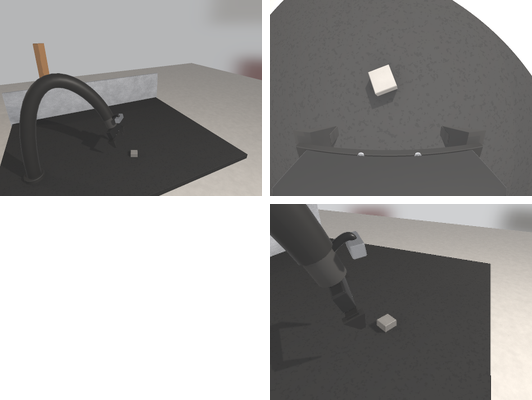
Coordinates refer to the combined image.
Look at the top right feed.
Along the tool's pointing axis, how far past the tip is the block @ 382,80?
about 9.0 cm
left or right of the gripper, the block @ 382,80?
left
